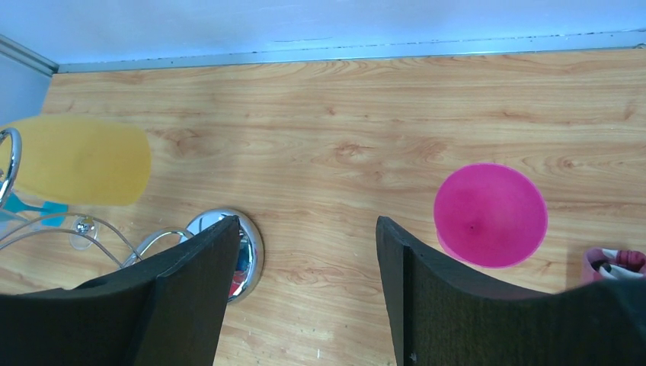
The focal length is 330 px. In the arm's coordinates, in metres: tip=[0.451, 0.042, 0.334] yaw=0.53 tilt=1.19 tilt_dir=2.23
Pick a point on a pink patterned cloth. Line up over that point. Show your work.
Pink patterned cloth: at (626, 259)
Going straight down, the gripper lands at: (386, 264)
Gap right in the image ~ 0.246 m
Gap up in the image ~ -0.002 m
Image right, in the arm's axes = (cos(yaw), sin(yaw)) = (cos(0.53), sin(0.53)) = (0.863, 0.506)
Image up, in the arm's axes = (-sin(yaw), cos(yaw)) = (-0.506, 0.863)
Move = gap right * image right + gap up * image up = 0.246 * (0.863, 0.506) + (-0.002) * (-0.506, 0.863) = (0.213, 0.123) m
New position = tip + move = (0.451, 0.042) + (0.213, 0.123) = (0.664, 0.165) m
Distance to move = sqrt(0.213**2 + 0.123**2) = 0.246 m
Already lined up (within 0.02 m)? 0.246 >= 0.02, so no
